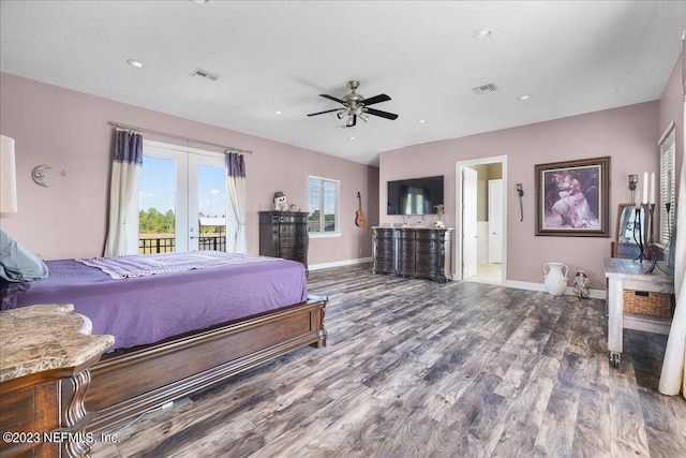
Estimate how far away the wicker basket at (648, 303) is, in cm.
238.0
